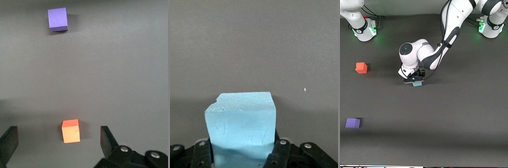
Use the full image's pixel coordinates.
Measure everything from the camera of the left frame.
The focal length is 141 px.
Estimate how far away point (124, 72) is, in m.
0.533
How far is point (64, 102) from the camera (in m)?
0.565
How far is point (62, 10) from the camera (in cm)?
46.7
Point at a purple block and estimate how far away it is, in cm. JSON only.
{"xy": [58, 19], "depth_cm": 47.0}
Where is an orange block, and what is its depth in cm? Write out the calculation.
Position in the image: (71, 130)
Opposite edges: (69, 120), (72, 142)
Size in pixels = √((72 − 69)² + (142 − 120)²) = 22 px
True size ≈ 8.3 cm
Depth = focal length × true size / size in pixels = 141 × 8.3 / 22 = 53.2 cm
